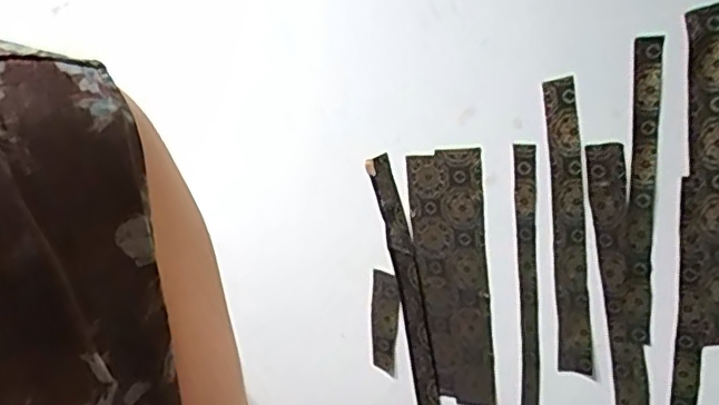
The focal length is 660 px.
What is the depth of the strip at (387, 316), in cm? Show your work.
Edge pixels: (387, 273), (381, 369)
Physical span ≈ 15.8 cm
Span in pixels = √((387 - 381)² + (369 - 273)²) = 96 px
Depth = focal length × physical span / span in pixels = 660 × 15.8 / 96 = 108.6 cm
